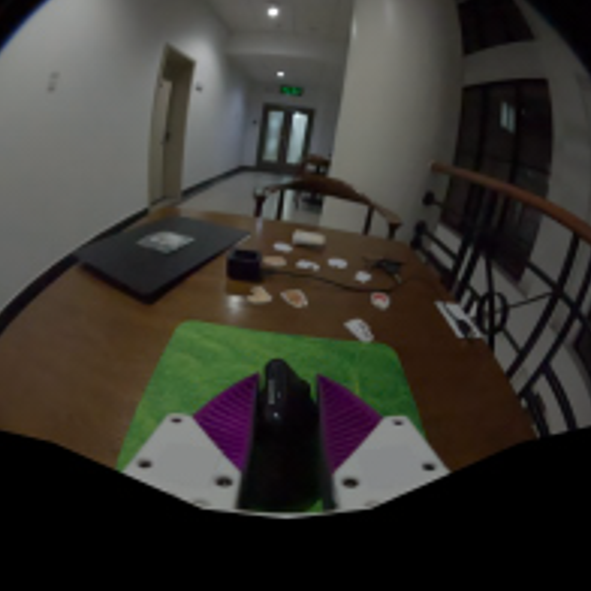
Q1. Is it the small black box at 245,263 or the spot at 405,167 that's farther from the camera?
A1. spot at 405,167

Q2. the depth at the black mouse at 281,426? Measure in centimetres.
A2. 11

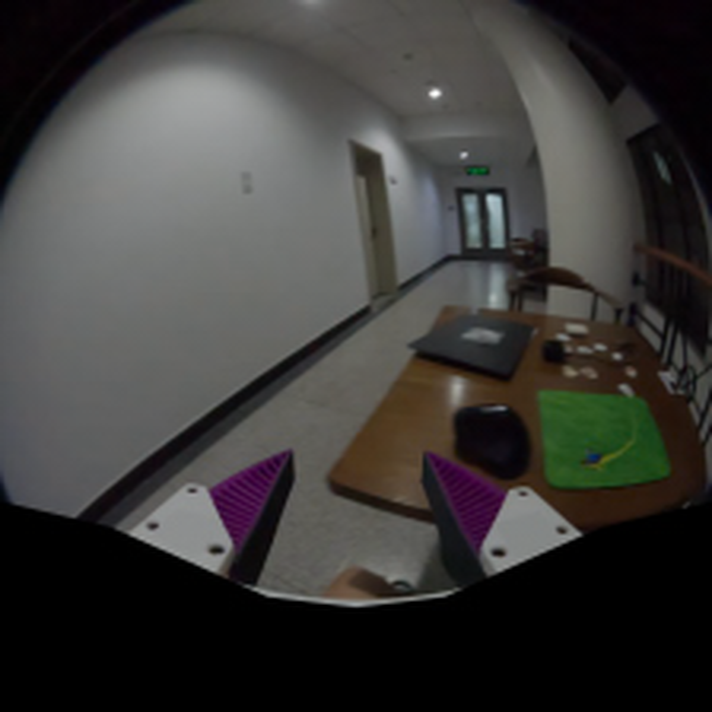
Q3. Is it the spot at 494,166 or the dark grey laptop at 472,341 that's farther from the camera?
A3. spot at 494,166

Q4. the depth at the brown wooden table at 398,446? Measure in centimetres.
A4. 35

